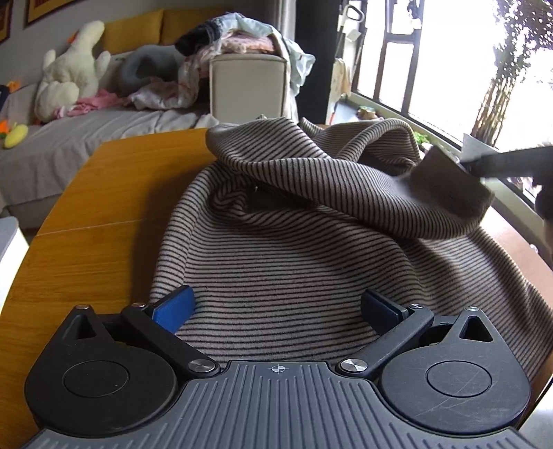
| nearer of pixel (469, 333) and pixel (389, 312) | Pixel (469, 333). |
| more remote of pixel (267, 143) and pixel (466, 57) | Pixel (466, 57). |
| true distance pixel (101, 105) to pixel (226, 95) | 693 mm. |
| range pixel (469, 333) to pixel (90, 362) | 129 mm. |
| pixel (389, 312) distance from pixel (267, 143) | 142 mm. |
